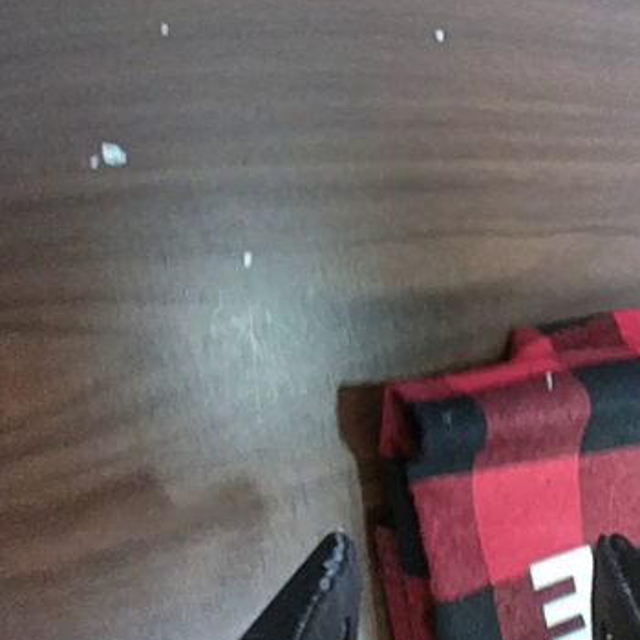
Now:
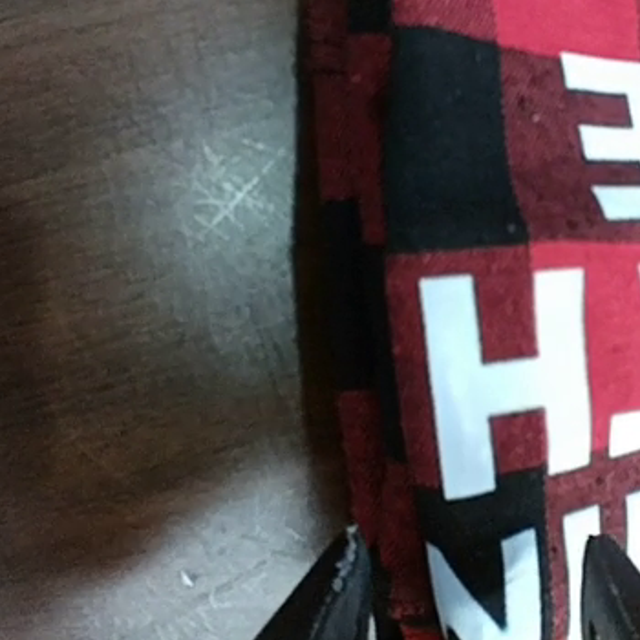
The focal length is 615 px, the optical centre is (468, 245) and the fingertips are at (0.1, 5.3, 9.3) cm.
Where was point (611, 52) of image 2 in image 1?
[563, 550]
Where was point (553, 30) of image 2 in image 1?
[524, 555]
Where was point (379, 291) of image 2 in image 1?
out of view
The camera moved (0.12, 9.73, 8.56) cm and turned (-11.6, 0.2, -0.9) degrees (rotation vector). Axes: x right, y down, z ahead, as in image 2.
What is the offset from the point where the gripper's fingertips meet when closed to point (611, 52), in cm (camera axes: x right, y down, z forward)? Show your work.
Same point in image 1: (563, 550)
Lens distortion: too large to triangulate
Depth by eye ≈ 12.2 cm
Right of the camera ≈ 3.0 cm
Down from the camera ≈ -4.0 cm
From the fingertips = (right, down, depth) - fingertips = (3.0, -4.0, 12.2) - (0.1, 5.3, 9.3) = (2.9, -9.3, 2.9) cm
Between the fingers? no
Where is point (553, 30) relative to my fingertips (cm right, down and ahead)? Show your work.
Same point in image 1: (524, 555)
Lens distortion: too large to triangulate
Depth by eye ≈ 11.5 cm
Right of the camera ≈ 1.7 cm
Down from the camera ≈ -4.2 cm
From the fingertips = (right, down, depth) - fingertips = (1.7, -4.2, 11.5) - (0.1, 5.3, 9.3) = (1.6, -9.5, 2.2) cm
Between the fingers? no
